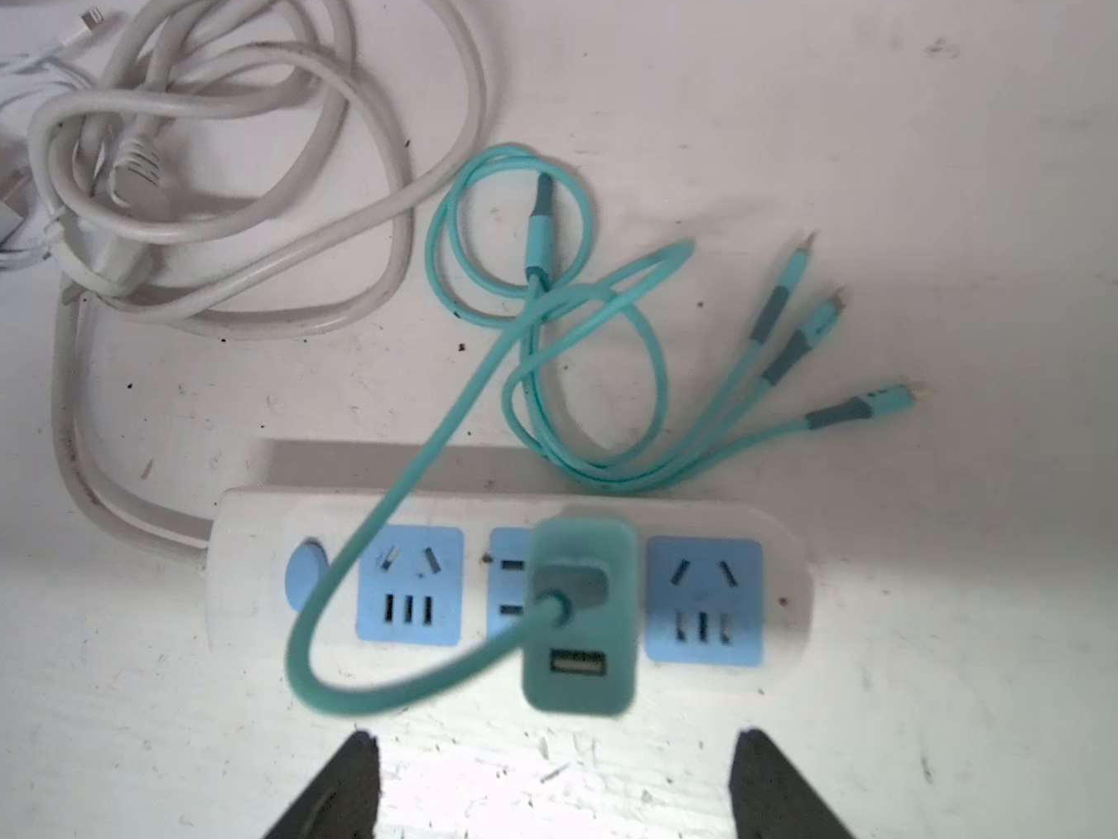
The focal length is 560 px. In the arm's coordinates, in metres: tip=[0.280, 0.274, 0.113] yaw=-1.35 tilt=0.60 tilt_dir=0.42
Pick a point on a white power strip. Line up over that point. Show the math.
White power strip: pixel (787, 587)
Spot straight below the gripper: (570, 701)
Offset right in the picture ≈ 0.059 m
Offset up in the picture ≈ 0.019 m
Picture right, in the arm's axes = (cos(yaw), sin(yaw)) = (cos(-1.35), sin(-1.35)) = (0.219, -0.976)
Picture up, in the arm's axes = (-sin(yaw), cos(yaw)) = (0.976, 0.219)
Move = offset right · picture right + offset up · picture up = 0.059 · (0.219, -0.976) + 0.019 · (0.976, 0.219) = (0.031, -0.053) m
Goal = tip + move = (0.280, 0.274) + (0.031, -0.053) = (0.311, 0.221) m
Length of the move = √(0.031² + (-0.053)²) = 0.061 m
Lined up to begin with (within 0.02 m)? 0.061 ≥ 0.02, so no
